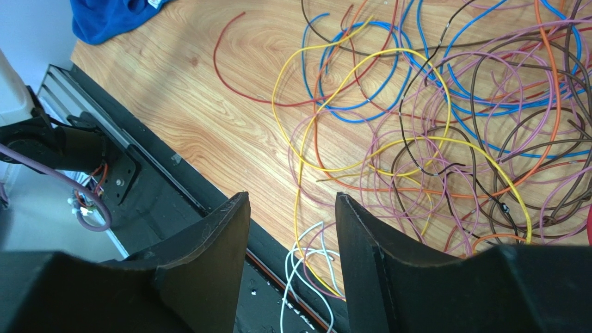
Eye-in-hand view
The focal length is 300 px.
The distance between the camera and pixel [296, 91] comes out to 31.4 centimeters.
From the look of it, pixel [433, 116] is 24.3 centimeters from the camera.
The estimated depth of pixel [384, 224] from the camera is 9.9 centimeters.
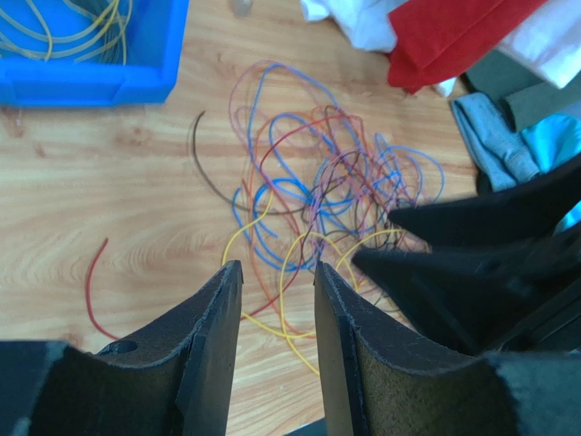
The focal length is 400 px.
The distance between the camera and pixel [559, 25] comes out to 34.2 centimeters.
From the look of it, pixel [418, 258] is 20.4 centimeters from the camera.
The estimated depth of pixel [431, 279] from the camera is 20.2 centimeters.
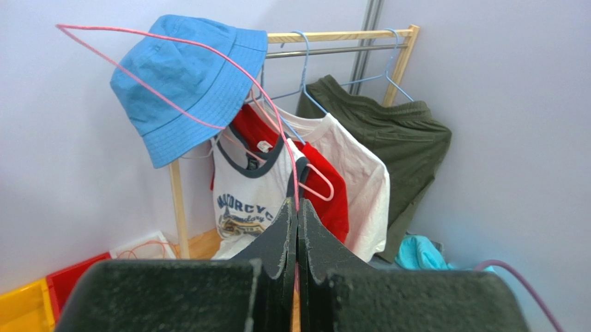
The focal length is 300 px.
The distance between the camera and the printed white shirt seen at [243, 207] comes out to 63.3 centimeters.
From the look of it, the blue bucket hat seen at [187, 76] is 40.4 centimeters from the camera.
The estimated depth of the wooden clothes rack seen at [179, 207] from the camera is 57.9 centimeters.
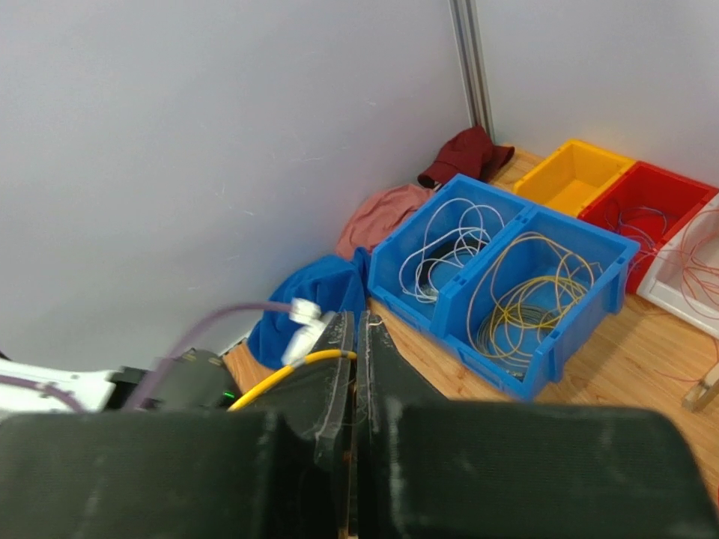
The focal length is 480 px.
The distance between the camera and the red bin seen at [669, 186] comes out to 71.5 centimeters.
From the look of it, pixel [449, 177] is 88.3 centimeters from the camera.
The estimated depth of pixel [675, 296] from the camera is 62.1 centimeters.
